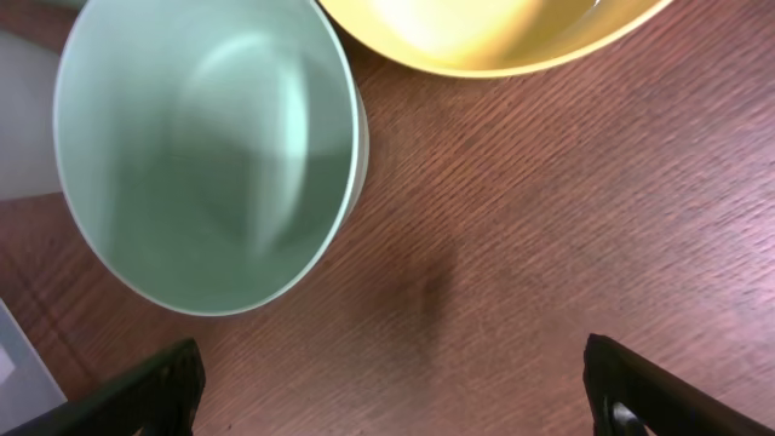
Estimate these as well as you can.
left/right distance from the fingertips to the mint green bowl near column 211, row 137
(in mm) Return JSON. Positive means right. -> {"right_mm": -79}
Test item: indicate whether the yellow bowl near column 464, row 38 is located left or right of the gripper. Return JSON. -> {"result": "right"}
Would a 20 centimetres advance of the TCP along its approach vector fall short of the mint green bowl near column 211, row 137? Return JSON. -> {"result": false}
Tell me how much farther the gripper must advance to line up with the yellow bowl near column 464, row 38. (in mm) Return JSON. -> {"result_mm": 89}
